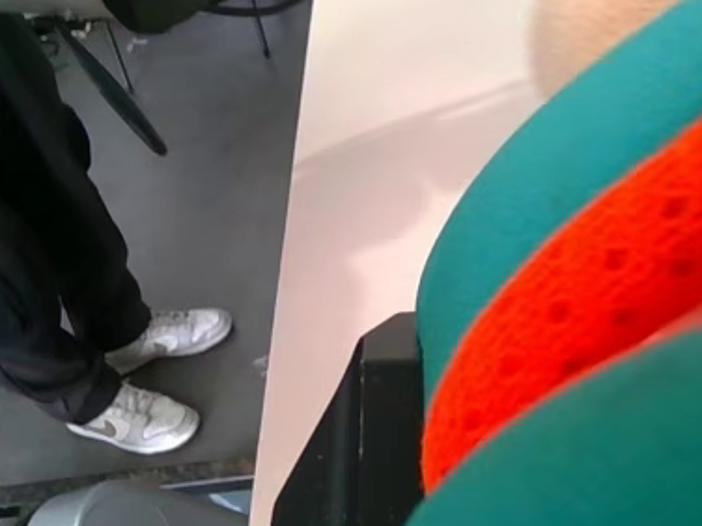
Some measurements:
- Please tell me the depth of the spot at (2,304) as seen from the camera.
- About 91.1 centimetres.
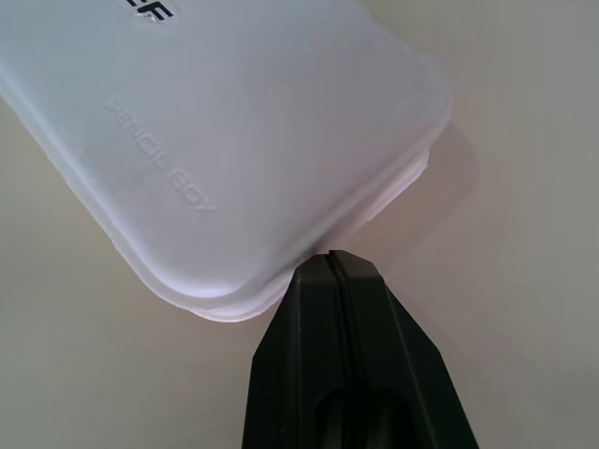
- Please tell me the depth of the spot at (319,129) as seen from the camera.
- About 9.8 centimetres.
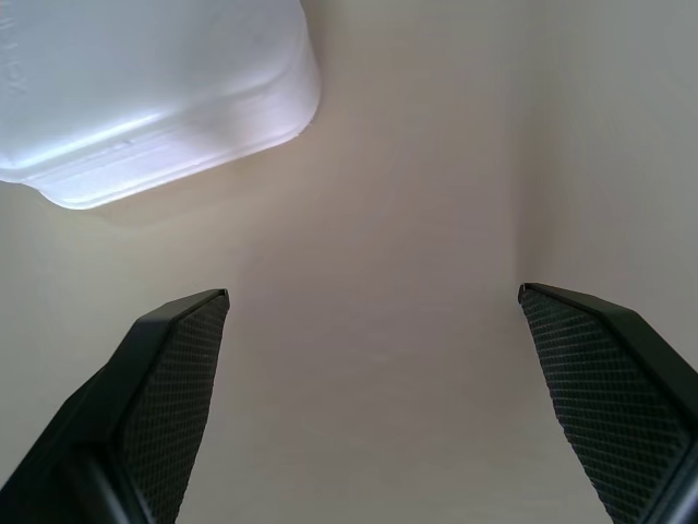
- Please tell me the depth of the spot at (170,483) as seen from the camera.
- About 6.7 centimetres.
